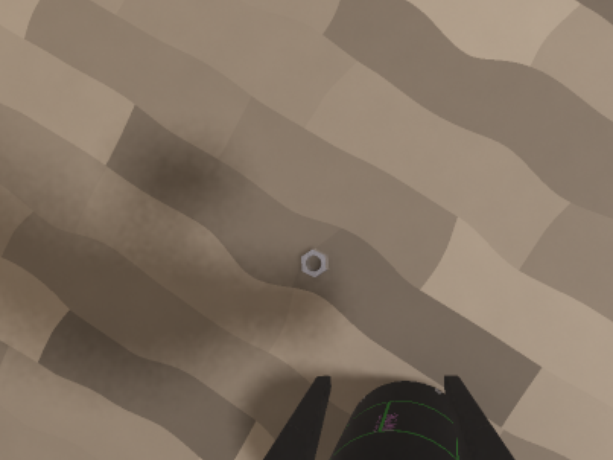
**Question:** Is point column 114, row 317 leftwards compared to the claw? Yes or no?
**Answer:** Yes

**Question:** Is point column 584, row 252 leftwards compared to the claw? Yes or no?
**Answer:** No

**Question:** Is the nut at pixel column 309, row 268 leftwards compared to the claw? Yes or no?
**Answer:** Yes

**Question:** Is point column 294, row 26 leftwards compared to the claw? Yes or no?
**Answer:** Yes

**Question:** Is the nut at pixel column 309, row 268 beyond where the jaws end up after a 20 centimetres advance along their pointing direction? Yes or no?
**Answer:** No

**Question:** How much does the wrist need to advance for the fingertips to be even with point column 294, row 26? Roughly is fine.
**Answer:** Approx. 14 centimetres.

